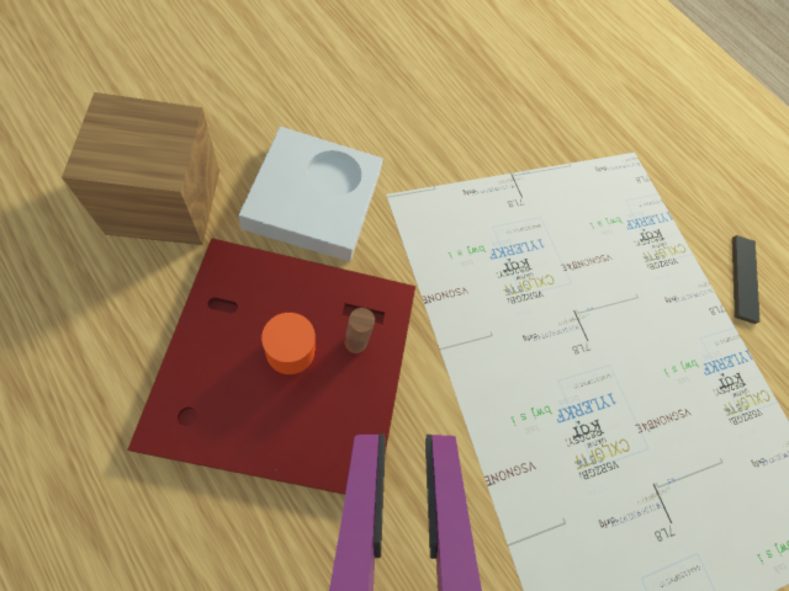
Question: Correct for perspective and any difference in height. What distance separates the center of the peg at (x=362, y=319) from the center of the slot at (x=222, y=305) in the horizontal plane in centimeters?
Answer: 7.9

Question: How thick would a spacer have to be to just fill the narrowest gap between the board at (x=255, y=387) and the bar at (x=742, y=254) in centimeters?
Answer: 23.0

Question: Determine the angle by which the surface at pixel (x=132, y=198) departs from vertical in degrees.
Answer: 0

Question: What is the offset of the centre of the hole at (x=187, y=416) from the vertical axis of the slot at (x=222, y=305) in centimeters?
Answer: 6.4

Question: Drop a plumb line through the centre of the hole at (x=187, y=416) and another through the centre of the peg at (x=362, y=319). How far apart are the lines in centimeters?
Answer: 9.7

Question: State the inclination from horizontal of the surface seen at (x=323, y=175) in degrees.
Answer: 0

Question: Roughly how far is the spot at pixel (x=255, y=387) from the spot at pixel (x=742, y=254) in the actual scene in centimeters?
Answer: 35.6

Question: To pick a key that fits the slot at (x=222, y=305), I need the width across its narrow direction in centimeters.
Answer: 0.8

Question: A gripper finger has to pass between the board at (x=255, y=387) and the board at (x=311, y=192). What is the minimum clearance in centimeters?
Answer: 1.0

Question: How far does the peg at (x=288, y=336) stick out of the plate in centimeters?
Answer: 2.6

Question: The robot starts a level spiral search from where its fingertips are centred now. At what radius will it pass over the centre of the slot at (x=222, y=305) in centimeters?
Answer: 12.1

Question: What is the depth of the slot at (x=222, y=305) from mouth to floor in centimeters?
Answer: 0.5

